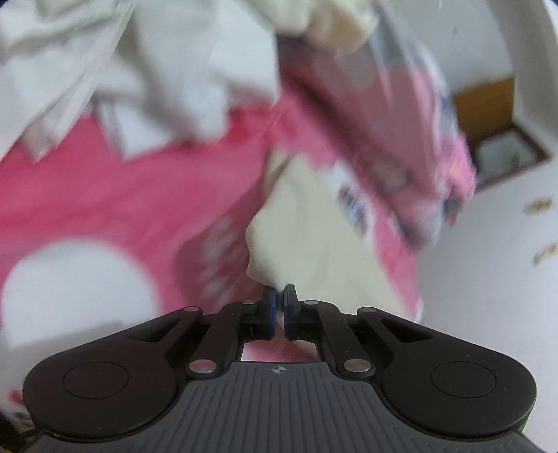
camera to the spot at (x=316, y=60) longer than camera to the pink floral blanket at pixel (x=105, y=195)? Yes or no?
Yes.
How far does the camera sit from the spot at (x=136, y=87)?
140 millimetres.
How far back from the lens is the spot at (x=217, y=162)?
233 millimetres.
